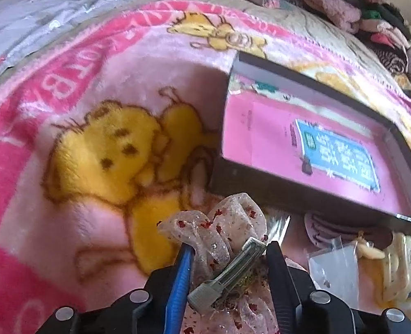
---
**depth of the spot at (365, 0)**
~53 inches

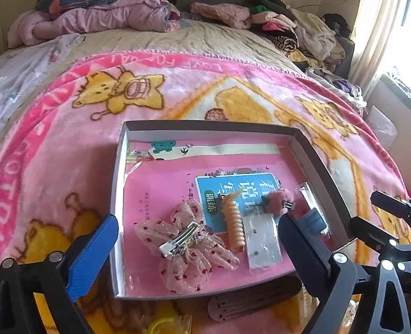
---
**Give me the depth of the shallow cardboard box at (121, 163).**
~9 inches

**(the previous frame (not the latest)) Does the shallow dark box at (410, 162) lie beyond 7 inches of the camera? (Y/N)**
Y

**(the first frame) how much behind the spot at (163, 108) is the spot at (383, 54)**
~38 inches

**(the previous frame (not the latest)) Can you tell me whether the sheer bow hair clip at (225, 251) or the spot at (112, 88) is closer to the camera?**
the sheer bow hair clip at (225, 251)

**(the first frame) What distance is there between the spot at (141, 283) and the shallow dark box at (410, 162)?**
~16 inches

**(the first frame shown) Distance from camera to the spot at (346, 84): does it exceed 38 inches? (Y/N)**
N

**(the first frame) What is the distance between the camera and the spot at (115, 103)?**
~10 inches

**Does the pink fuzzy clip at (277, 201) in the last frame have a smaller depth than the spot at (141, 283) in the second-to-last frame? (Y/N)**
N

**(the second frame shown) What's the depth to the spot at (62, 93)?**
~13 inches

